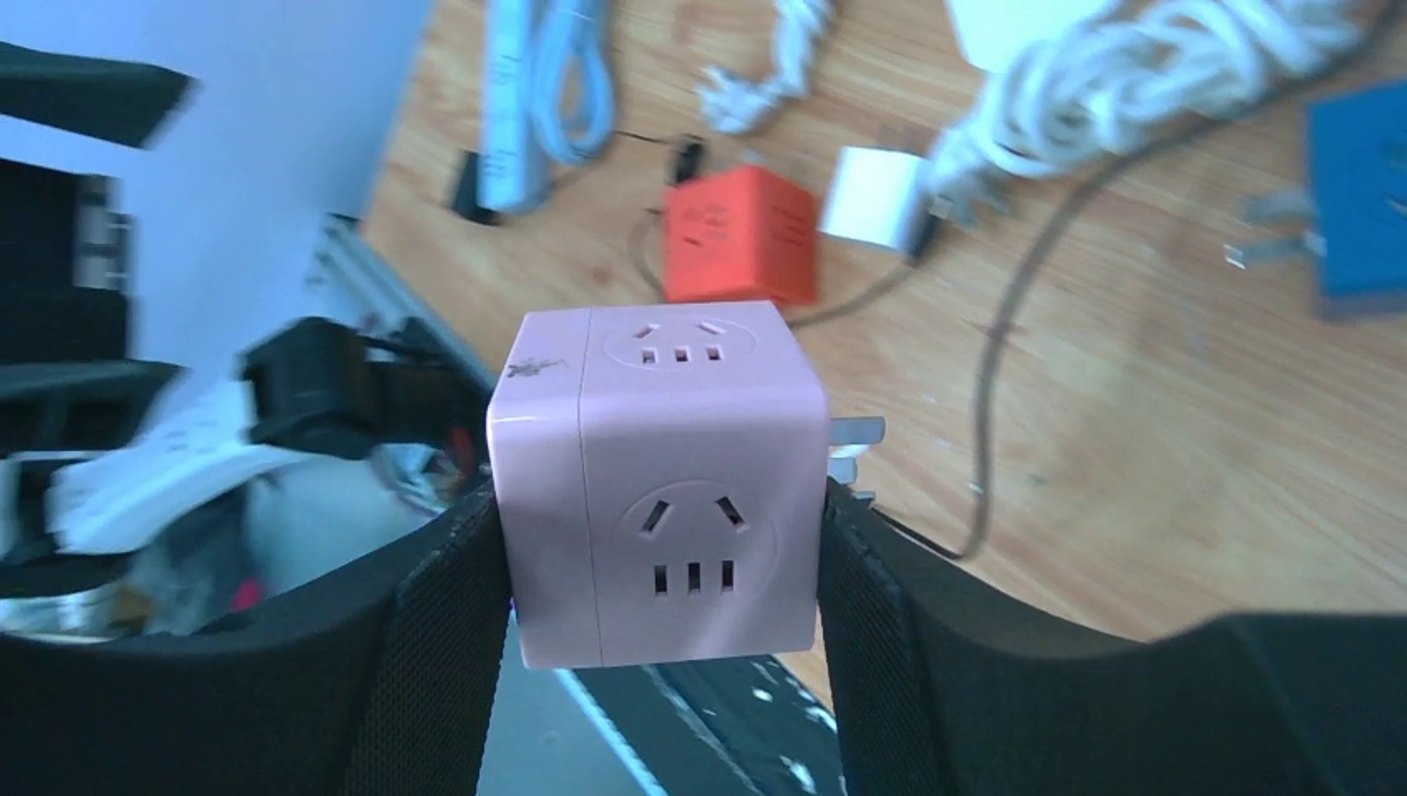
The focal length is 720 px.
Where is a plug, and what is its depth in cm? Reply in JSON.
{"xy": [661, 418], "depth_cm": 11.9}
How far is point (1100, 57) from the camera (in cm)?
24.8
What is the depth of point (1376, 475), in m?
0.237
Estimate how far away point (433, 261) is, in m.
0.618
